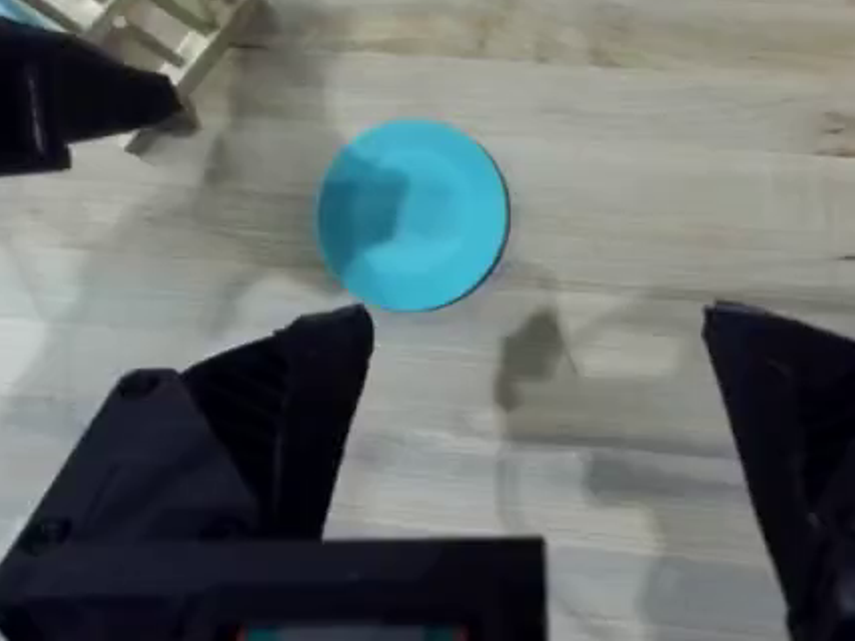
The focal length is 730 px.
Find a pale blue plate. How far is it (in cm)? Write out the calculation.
Pixel: (411, 213)
Edge pixels: (317, 215), (507, 215)
Apparent span = 507 − 317 = 190 px
Real span ≈ 11.4 cm
Distance from the camera = focal length × real span / apparent span = 730 × 11.4 / 190 = 43.8 cm
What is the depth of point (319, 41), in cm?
45.4
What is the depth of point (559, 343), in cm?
42.7
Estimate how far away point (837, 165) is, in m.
0.424
